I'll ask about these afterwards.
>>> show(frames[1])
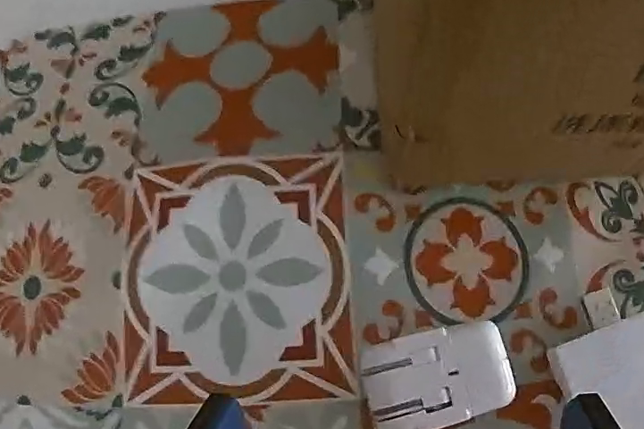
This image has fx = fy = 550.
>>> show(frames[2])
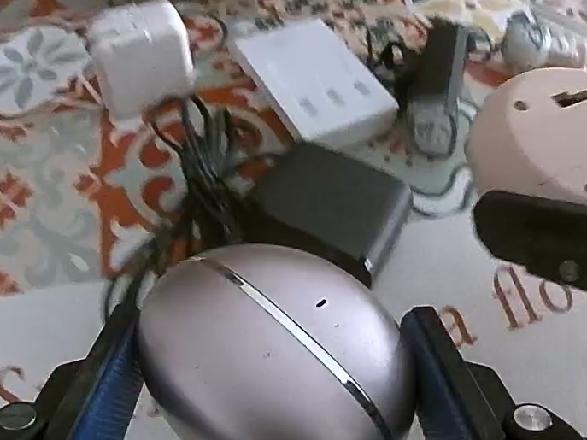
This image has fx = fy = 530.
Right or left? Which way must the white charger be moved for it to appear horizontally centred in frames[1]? Left
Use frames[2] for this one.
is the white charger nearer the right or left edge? Left
